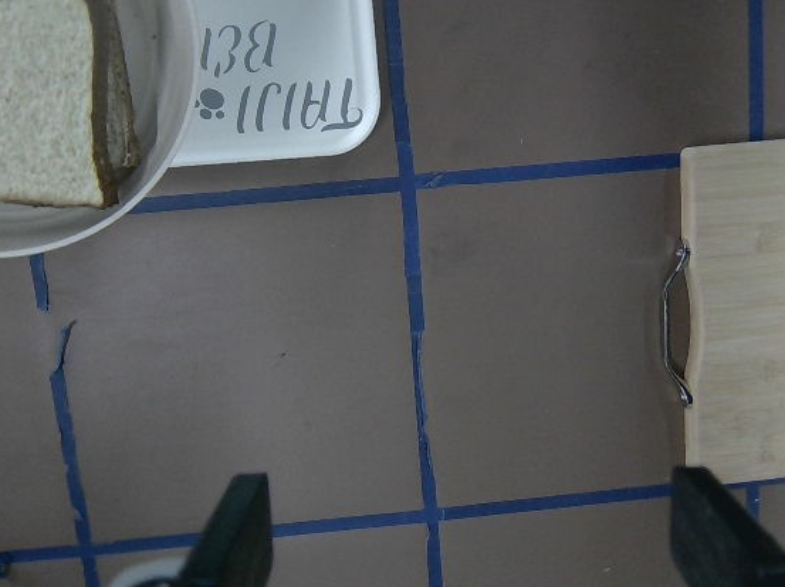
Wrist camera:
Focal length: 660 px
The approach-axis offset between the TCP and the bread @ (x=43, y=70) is 13 cm.
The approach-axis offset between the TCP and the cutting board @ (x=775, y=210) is 29 cm.
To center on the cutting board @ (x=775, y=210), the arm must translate right.
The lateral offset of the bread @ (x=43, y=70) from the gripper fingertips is 17 cm left.
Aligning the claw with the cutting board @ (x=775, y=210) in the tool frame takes 23 cm right and 5 cm up.
